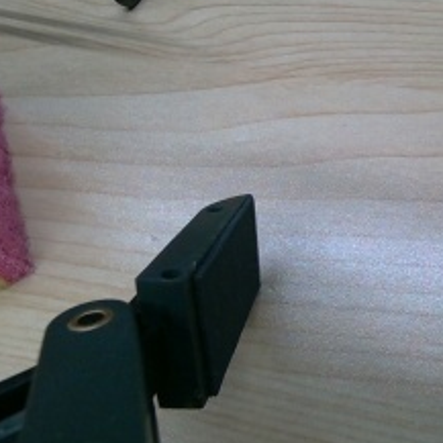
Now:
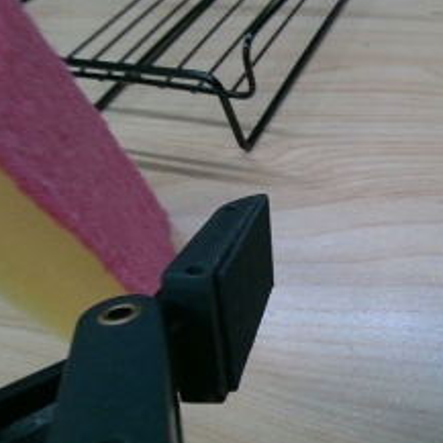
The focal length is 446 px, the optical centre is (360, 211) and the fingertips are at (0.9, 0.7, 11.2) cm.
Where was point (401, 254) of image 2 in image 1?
[347, 155]
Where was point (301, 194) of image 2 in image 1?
[205, 71]
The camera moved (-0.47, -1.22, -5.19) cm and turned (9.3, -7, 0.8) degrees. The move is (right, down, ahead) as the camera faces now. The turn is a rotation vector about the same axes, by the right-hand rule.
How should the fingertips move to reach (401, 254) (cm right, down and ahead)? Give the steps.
In image 1: (347, 155)
Lens distortion: small
Without the rotation = (347, 155) rotated by (-9.3, 7, -0.8) degrees = (401, 228)
Disparity in y = 228 - 254 = -26 px
Pixels from centre = 228 - 211 = 17 px
Depth = (focal length × move down - pixels from centre × move ahead) / disparity = (446 × (-1.22) - 17 × (-5.19)) / (-26) = (-544.12 - (-88.23)) / (-26) = -455.89 / (-26) = 17.5 cm
Right of the camera = (x - centre x) × depth / focal length = (401 - 360) × 17.5 / 446 = 1.6 cm
Down from the camera = (y - centre y) × depth / focal length = (254 - 211) × 17.5 / 446 = 1.7 cm
Offset = (right, down, depth) - fingertips = (1.6, 1.7, 17.5) - (0.9, 0.7, 11.2) = (0.7, 1.0, 6.3) cm
Between the fingers? no
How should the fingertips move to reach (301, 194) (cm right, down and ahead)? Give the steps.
In image 1: (205, 71)
Lens distortion: small
Without the rotation = (205, 71) rotated by (-9.3, 7, -0.8) degrees = (267, 152)
Disparity in y = 152 - 194 = -42 px
Pixels from centre = 152 - 211 = -59 px
Depth = (focal length × move down - pixels from centre × move ahead) / disparity = (446 × (-1.22) - (-59) × (-5.19)) / (-42) = (-544.12 - 306.21) / (-42) = -850.33 / (-42) = 20.2 cm
Right of the camera = (x - centre x) × depth / focal length = (301 - 360) × 20.2 / 446 = -2.7 cm
Down from the camera = (y - centre y) × depth / focal length = (194 - 211) × 20.2 / 446 = -0.8 cm
Offset = (right, down, depth) - fingertips = (-2.7, -0.8, 20.2) - (0.9, 0.7, 11.2) = (-3.6, -1.5, 9.0) cm
Between the fingers? no
